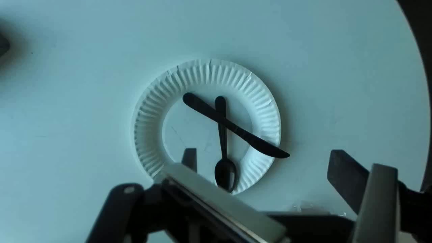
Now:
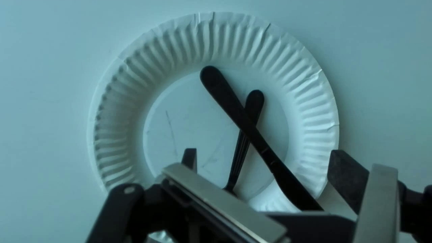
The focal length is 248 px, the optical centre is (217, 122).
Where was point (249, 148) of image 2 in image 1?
[227, 131]
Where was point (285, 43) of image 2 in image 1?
[224, 65]
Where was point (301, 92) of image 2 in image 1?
[245, 88]
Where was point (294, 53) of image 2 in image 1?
[231, 69]
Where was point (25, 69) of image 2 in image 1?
[87, 131]
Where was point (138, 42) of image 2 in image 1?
[142, 96]
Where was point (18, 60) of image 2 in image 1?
[82, 128]
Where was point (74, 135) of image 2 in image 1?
[125, 157]
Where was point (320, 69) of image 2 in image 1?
[250, 72]
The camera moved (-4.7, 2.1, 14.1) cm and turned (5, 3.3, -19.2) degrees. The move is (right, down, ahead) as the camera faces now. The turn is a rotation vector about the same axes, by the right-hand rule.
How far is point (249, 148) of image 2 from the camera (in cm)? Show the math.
Same point in image 1: (227, 131)
Lens distortion: small
Without the rotation = (227, 131) rotated by (-5, -3.3, 19.2) degrees = (206, 153)
Parallax in x = 206 - 249 = -43 px
Pixels from centre = 206 - 217 = -11 px
Depth = (focal length * move right - pixels from centre * move ahead) / parallax = (248 * (-4.7) - (-11) * 14.1) / (-43) = (-1165.6 - (-155.1)) / (-43) = -1010.5 / (-43) = 23.5 cm
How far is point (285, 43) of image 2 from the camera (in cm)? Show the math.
Same point in image 1: (224, 65)
Lens distortion: small
Without the rotation = (224, 65) rotated by (-5, -3.3, 19.2) degrees = (224, 90)
Parallax in x = 224 - 285 = -61 px
Pixels from centre = 224 - 217 = 7 px
Depth = (focal length * move right - pixels from centre * move ahead) / parallax = (248 * (-4.7) - 7 * 14.1) / (-61) = (-1165.6 - 98.7) / (-61) = -1264.3 / (-61) = 20.7 cm
